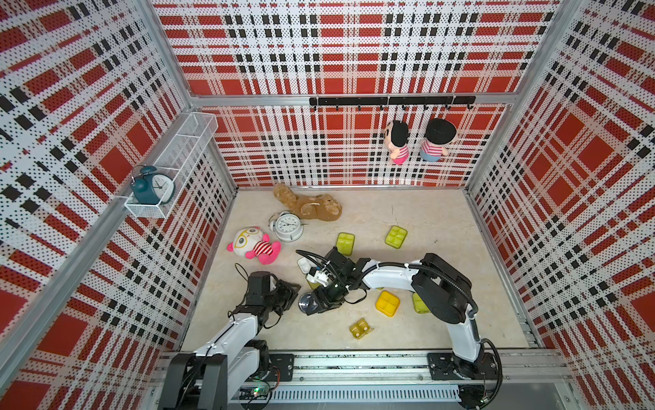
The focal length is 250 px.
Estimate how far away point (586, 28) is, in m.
0.68
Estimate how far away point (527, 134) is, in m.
0.90
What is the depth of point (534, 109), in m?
0.87
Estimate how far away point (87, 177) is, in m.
0.56
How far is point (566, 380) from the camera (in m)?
0.74
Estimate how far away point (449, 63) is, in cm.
83.6
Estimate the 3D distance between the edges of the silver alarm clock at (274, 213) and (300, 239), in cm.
16.2
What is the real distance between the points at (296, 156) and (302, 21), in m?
0.52
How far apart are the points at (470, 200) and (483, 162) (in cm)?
19.7
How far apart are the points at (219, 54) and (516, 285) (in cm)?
134.0
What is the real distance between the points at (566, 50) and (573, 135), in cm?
26.2
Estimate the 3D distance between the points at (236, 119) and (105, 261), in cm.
64.5
